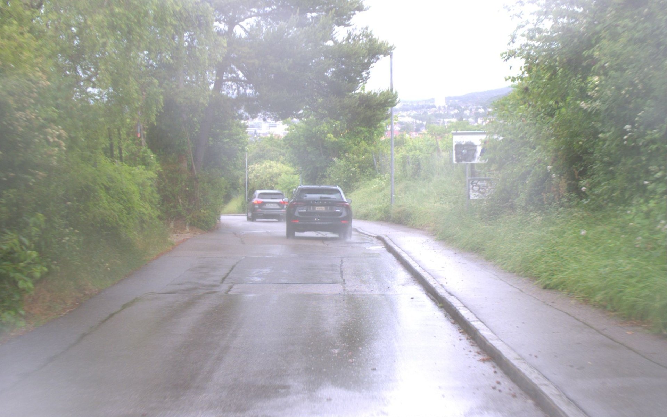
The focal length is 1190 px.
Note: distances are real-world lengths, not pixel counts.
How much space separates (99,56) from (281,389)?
10.3 meters

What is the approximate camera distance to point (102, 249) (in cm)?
1688

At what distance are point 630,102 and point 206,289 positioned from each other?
640cm

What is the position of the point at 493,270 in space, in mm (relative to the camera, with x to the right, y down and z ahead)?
(2526, 1019, 18501)

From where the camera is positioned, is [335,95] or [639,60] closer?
[639,60]

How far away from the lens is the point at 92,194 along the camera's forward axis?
731 inches

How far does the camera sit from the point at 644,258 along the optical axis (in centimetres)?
1262

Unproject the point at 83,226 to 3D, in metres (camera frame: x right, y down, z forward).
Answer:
(-3.74, 0.33, 17.98)

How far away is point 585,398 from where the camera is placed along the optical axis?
7.69 metres

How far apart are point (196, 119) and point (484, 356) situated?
27.8m

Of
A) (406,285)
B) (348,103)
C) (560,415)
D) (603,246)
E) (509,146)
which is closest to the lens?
(560,415)

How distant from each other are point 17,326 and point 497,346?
4.79 m

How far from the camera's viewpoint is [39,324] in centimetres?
1298

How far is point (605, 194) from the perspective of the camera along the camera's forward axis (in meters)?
17.1

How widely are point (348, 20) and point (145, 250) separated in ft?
62.0

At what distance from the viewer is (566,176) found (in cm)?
2143

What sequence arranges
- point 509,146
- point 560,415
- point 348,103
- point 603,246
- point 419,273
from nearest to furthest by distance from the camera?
1. point 560,415
2. point 603,246
3. point 419,273
4. point 509,146
5. point 348,103

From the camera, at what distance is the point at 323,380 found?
9360 mm

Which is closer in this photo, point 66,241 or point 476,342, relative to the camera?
point 476,342

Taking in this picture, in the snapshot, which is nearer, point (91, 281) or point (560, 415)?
point (560, 415)

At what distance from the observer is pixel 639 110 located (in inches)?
626

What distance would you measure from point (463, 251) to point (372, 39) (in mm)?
16528

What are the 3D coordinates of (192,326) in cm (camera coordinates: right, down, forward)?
(-151, 131, 1291)
